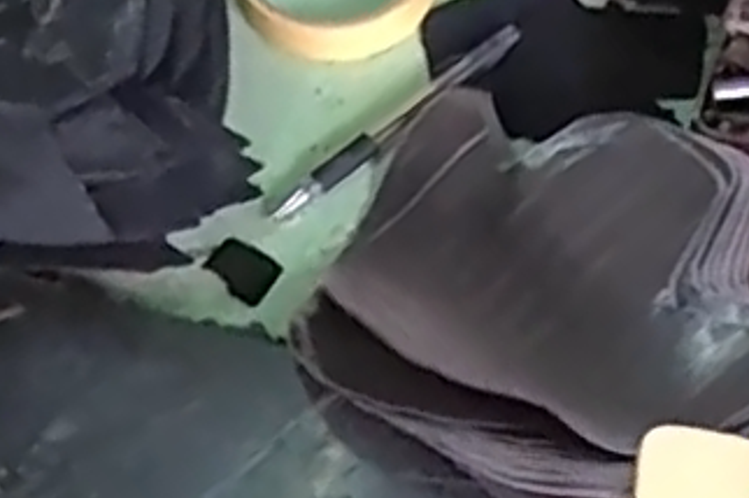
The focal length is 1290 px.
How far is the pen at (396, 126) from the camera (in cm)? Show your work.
Opposite edges: (270, 219), (520, 31)
Real span across the view ≈ 13.0 cm
Span in pixels = √((520 − 270)² + (219 − 31)²) = 313 px
Distance = focal length × real span ÷ span in pixels = 1290 × 13.0 ÷ 313 = 53.6 cm
